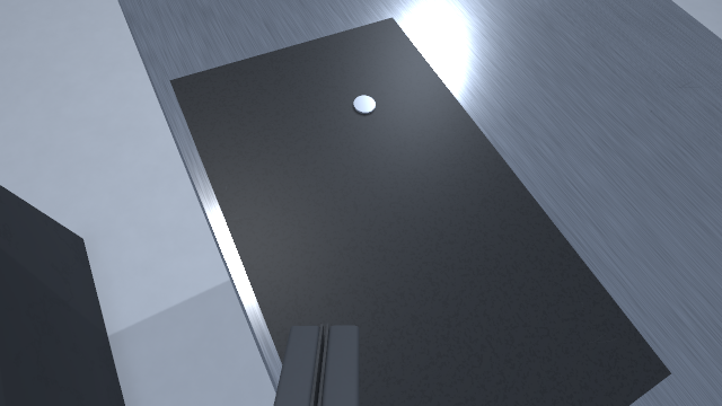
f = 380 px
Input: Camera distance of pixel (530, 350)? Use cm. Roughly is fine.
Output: 25
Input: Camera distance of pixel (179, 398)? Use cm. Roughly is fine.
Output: 82
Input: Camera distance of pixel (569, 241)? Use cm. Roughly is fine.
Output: 28
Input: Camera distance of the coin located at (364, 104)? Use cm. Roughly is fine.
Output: 33
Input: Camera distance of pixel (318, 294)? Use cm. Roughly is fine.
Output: 25
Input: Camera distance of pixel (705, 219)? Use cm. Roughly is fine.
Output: 30
